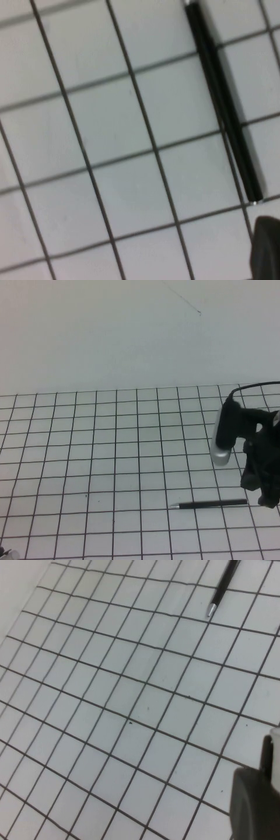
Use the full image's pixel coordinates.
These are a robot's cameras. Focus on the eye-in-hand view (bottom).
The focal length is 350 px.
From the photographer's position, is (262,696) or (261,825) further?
(262,696)

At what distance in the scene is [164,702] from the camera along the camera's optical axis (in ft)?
1.325

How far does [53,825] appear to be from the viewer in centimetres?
39.4

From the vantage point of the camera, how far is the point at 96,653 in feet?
1.572

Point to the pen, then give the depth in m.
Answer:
(223, 586), 0.432 m

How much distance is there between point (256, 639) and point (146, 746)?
169mm

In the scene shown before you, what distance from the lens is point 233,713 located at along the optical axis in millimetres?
365

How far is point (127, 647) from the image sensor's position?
1.510ft

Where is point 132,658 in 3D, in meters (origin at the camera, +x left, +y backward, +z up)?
(0.009, -0.450, 0.053)

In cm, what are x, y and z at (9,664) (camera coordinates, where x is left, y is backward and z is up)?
(19.9, -54.0, 5.5)

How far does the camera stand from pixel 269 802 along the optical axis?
0.284 feet

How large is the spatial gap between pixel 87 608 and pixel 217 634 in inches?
8.17

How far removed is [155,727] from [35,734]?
6.67 inches

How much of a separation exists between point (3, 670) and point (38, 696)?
9.5 cm

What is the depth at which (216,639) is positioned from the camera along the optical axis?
410 mm

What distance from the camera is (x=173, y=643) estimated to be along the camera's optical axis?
433mm

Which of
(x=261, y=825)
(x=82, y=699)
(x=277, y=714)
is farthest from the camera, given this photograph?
(x=82, y=699)

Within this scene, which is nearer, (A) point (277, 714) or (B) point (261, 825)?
(B) point (261, 825)
